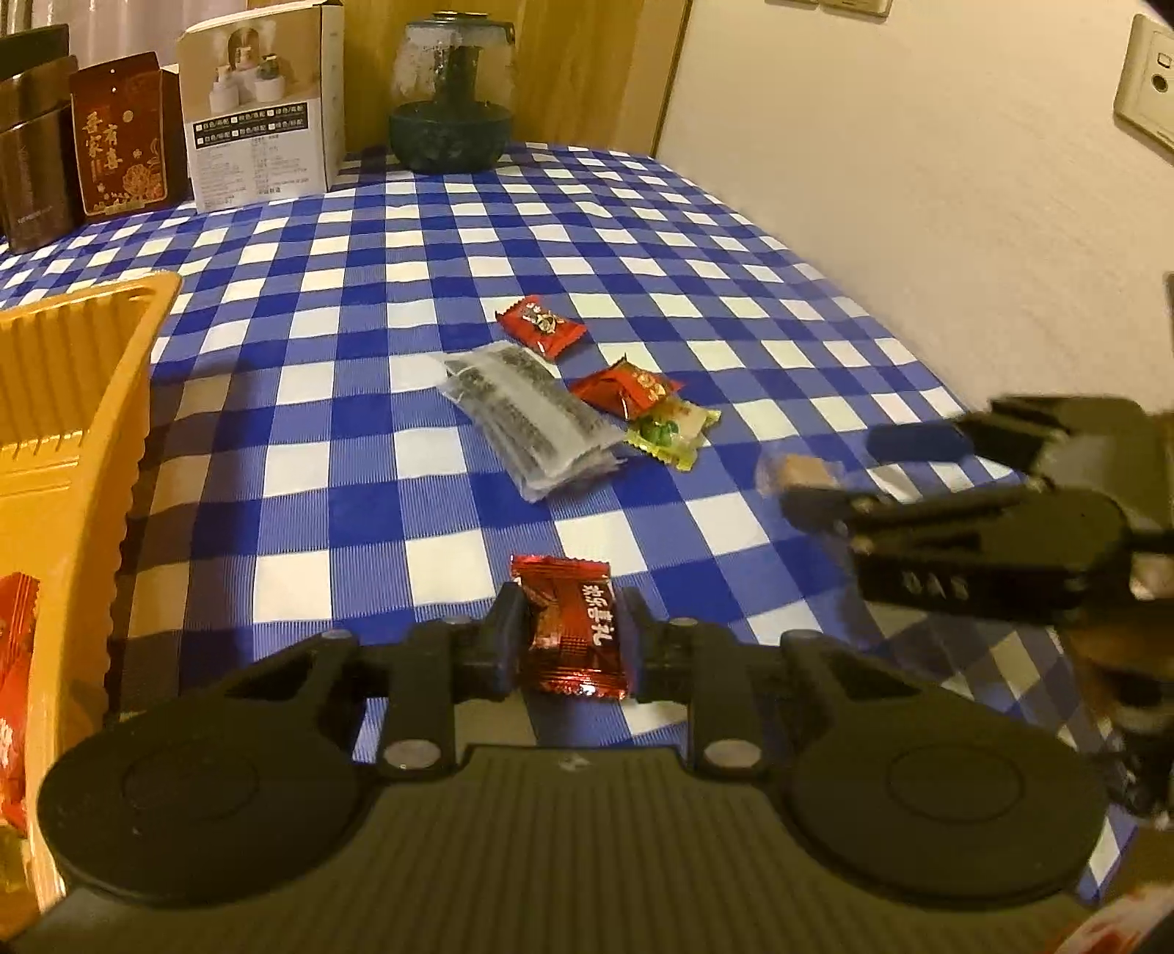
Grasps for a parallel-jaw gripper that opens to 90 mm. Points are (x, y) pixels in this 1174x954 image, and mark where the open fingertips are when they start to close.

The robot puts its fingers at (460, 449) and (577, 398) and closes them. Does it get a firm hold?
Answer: Yes

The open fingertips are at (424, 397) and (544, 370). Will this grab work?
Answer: Yes

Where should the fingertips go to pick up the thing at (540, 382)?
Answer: [[432, 434], [581, 390]]

